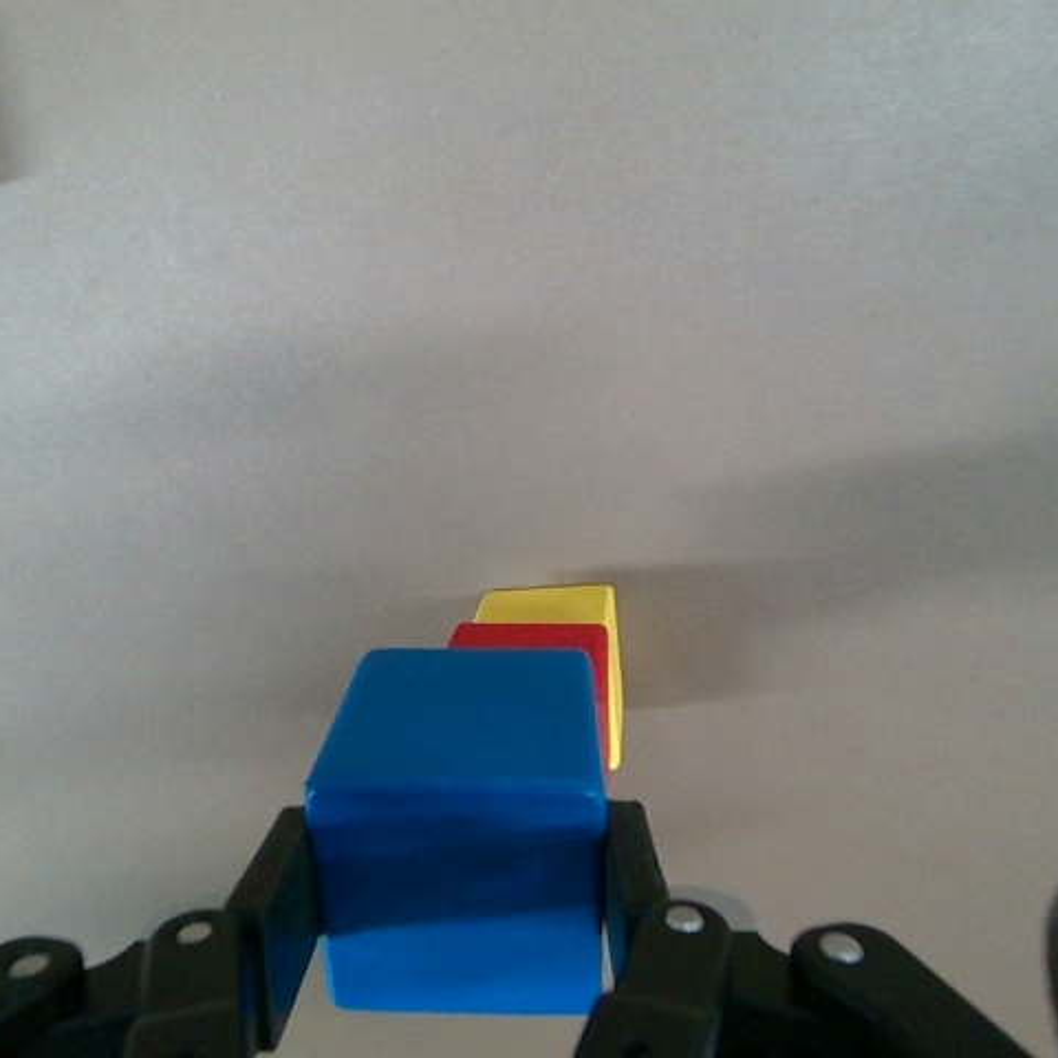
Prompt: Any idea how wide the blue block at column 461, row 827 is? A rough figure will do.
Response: 5 cm

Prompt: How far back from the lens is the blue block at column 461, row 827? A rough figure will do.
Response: 14 cm

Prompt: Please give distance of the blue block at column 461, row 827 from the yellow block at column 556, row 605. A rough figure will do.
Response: 17 cm

